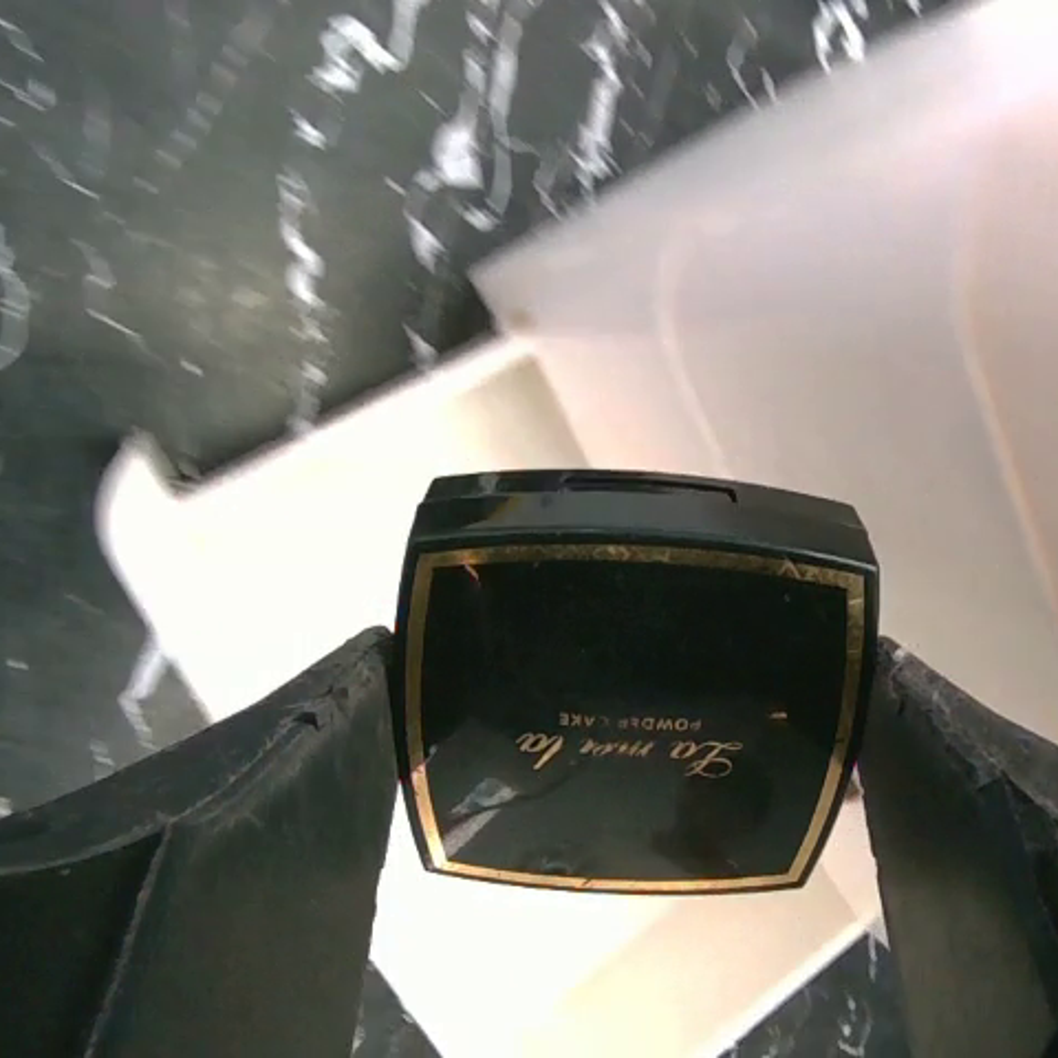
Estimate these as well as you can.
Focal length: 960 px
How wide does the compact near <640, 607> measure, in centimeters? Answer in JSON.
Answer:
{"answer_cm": 6.5}
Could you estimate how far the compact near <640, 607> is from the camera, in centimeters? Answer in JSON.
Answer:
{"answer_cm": 12.6}
